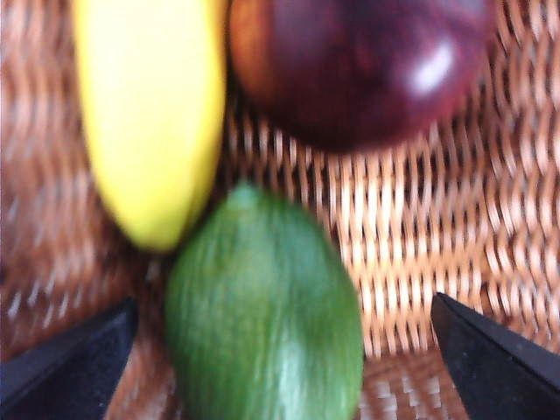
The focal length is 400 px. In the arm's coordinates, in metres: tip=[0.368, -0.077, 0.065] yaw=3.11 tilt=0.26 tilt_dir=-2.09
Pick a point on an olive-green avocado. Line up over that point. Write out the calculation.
Olive-green avocado: pixel (263, 306)
Spot straight below the gripper: (289, 305)
Gap right in the picture ≈ -0.009 m
Gap up in the picture ≈ 0.009 m
Picture right, in the arm's axes = (cos(yaw), sin(yaw)) = (cos(3.11), sin(3.11)) = (-1.000, 0.032)
Picture up, in the arm's axes = (-sin(yaw), cos(yaw)) = (-0.032, -1.000)
Move = gap right × picture right + gap up × picture up = -0.009 × (-1.000, 0.032) + 0.009 × (-0.032, -1.000) = (0.009, -0.009) m
Target = tip + move = (0.368, -0.077) + (0.009, -0.009) = (0.377, -0.086) m
Distance to move = √(0.009² + (-0.009)²) = 0.013 m
Lined up already (within 0.02 m)? 0.013 < 0.02, so yes
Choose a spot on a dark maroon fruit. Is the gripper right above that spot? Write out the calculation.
Dark maroon fruit: pixel (359, 61)
Spot straight below the gripper: (289, 305)
Gap right in the picture ≈ 0.013 m
Gap up in the picture ≈ 0.066 m
Picture right, in the arm's axes = (cos(yaw), sin(yaw)) = (cos(3.11), sin(3.11)) = (-1.000, 0.032)
Picture up, in the arm's axes = (-sin(yaw), cos(yaw)) = (-0.032, -1.000)
Move = gap right × picture right + gap up × picture up = 0.013 × (-1.000, 0.032) + 0.066 × (-0.032, -1.000) = (-0.015, -0.066) m
Target = tip + move = (0.368, -0.077) + (-0.015, -0.066) = (0.353, -0.143) m
Distance to move = √((-0.015)² + (-0.066)²) = 0.068 m
Lined up (within 0.02 m)? 0.068 ≥ 0.02, so no
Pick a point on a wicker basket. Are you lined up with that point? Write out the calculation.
Wicker basket: pixel (420, 227)
Spot straight below the gripper: (289, 305)
Gap right in the picture ≈ 0.058 m
Gap up in the picture ≈ 0.017 m
Picture right, in the arm's axes = (cos(yaw), sin(yaw)) = (cos(3.11), sin(3.11)) = (-1.000, 0.032)
Picture up, in the arm's axes = (-sin(yaw), cos(yaw)) = (-0.032, -1.000)
Move = gap right × picture right + gap up × picture up = 0.058 × (-1.000, 0.032) + 0.017 × (-0.032, -1.000) = (-0.059, -0.015) m
Target = tip + move = (0.368, -0.077) + (-0.059, -0.015) = (0.309, -0.092) m
Distance to move = √((-0.059)² + (-0.015)²) = 0.061 m
Lined up (within 0.02 m)? 0.061 ≥ 0.02, so no
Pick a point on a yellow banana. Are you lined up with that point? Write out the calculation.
Yellow banana: pixel (150, 115)
Spot straight below the gripper: (289, 305)
Gap right in the picture ≈ -0.037 m
Gap up in the picture ≈ 0.057 m
Picture right, in the arm's axes = (cos(yaw), sin(yaw)) = (cos(3.11), sin(3.11)) = (-1.000, 0.032)
Picture up, in the arm's axes = (-sin(yaw), cos(yaw)) = (-0.032, -1.000)
Move = gap right × picture right + gap up × picture up = -0.037 × (-1.000, 0.032) + 0.057 × (-0.032, -1.000) = (0.035, -0.058) m
Target = tip + move = (0.368, -0.077) + (0.035, -0.058) = (0.403, -0.135) m
Distance to move = √(0.035² + (-0.058)²) = 0.068 m
Lined up (within 0.02 m)? 0.068 ≥ 0.02, so no
